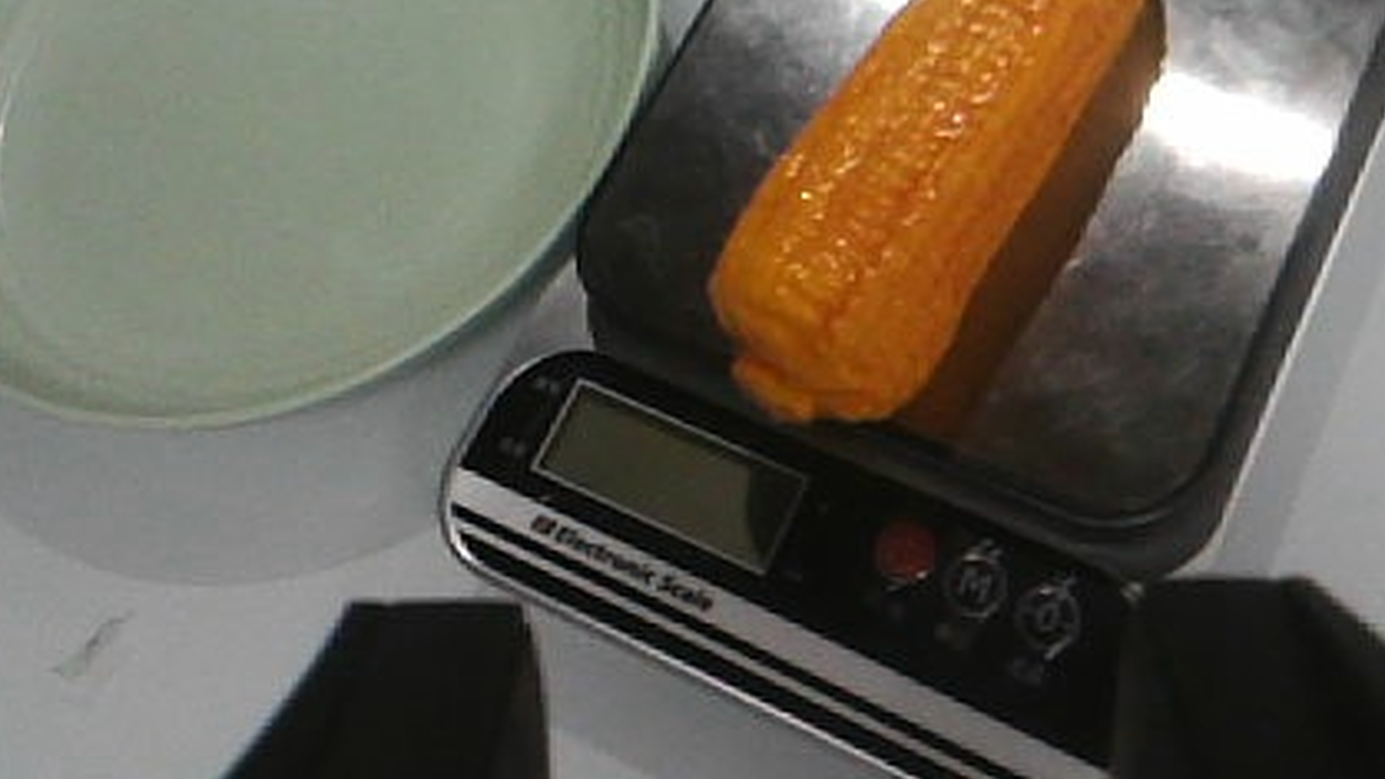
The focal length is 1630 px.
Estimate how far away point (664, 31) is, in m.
0.401
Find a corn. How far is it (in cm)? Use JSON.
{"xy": [863, 240], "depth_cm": 28.1}
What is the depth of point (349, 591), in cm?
35.3
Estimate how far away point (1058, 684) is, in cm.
29.6
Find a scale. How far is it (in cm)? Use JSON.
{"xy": [909, 585], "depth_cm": 30.8}
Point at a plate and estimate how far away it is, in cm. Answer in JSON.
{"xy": [266, 71], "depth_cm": 40.8}
